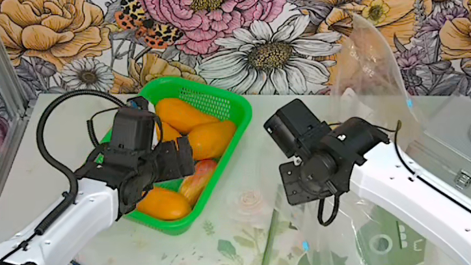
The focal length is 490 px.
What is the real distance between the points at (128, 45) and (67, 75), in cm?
19.4
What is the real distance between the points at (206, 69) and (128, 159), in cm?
54.5
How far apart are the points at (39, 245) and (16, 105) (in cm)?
84.8
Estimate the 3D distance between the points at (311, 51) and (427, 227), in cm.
70.4
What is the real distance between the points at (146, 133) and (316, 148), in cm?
25.9
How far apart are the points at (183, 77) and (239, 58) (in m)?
0.148
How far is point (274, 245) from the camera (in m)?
0.985
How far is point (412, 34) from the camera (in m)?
1.130
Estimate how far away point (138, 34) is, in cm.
112.7
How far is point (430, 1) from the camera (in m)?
1.065
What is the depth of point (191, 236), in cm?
100.4
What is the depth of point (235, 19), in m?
1.097
